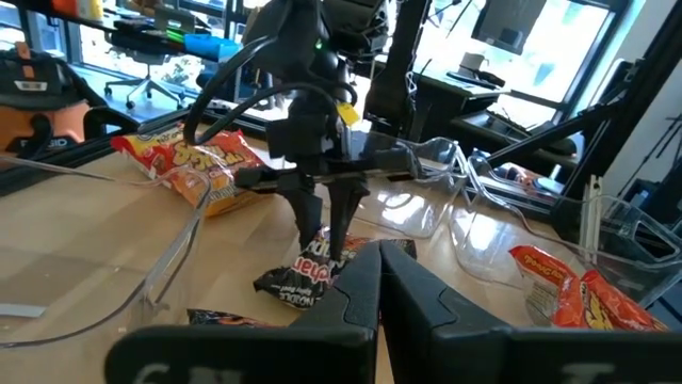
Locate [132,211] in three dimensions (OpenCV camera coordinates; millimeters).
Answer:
(-235, 18, 381)

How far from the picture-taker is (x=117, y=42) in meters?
1.869

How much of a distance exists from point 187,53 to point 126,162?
62.53 inches

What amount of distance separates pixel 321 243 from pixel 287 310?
70 mm

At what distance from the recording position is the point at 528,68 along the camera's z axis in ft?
10.666

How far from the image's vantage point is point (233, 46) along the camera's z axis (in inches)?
77.53

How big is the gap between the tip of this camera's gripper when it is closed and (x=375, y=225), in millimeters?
380

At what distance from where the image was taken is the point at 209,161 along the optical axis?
0.419 metres

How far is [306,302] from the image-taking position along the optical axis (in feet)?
0.989

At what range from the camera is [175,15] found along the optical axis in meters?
1.950

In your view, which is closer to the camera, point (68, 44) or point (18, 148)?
point (18, 148)

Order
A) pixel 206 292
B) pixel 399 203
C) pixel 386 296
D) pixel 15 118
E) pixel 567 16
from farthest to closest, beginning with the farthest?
pixel 567 16
pixel 15 118
pixel 399 203
pixel 206 292
pixel 386 296

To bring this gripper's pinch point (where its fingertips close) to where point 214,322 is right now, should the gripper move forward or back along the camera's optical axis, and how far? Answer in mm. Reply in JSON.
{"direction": "forward", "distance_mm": 136}

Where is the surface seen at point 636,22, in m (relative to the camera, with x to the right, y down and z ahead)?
(2.317, -1.366, 2.706)

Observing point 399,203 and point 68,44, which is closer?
point 399,203

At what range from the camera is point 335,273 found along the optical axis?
31.7 cm

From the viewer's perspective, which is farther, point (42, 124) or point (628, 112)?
point (42, 124)

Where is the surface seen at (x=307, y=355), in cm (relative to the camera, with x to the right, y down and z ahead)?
(-0.4, 1.7, 3.6)

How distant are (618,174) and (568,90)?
1.006 m

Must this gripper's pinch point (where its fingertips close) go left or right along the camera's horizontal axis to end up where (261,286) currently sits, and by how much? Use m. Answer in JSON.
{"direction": "left", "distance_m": 0.083}

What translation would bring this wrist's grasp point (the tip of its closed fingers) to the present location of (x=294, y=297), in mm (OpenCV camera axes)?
(-53, 70, 192)

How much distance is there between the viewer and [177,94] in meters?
3.314

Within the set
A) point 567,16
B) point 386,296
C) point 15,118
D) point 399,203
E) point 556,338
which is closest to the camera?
point 556,338

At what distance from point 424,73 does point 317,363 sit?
1.176m

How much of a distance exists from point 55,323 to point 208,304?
104mm

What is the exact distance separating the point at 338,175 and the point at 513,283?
0.287 metres

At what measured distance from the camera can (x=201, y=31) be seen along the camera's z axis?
2082 millimetres
